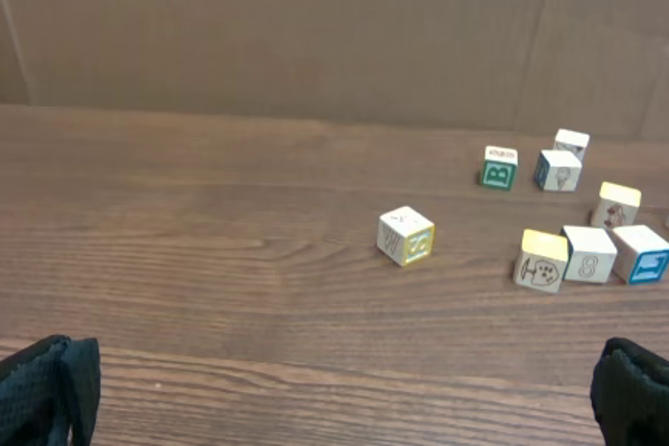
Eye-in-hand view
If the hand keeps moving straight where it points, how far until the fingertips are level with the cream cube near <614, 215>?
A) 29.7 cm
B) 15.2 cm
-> A)
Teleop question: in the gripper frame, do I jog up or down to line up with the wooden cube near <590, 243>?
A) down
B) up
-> A)
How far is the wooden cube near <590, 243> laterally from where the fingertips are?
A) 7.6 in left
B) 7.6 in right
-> B)
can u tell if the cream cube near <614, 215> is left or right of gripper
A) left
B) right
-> B)
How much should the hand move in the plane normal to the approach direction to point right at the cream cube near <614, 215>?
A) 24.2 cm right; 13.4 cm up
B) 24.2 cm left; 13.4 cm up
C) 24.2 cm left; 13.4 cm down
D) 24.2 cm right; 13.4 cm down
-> D)
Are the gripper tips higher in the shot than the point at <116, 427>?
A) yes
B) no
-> A)
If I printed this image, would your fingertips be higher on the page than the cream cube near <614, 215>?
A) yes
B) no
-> B)
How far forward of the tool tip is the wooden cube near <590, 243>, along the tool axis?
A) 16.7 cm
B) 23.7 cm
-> B)
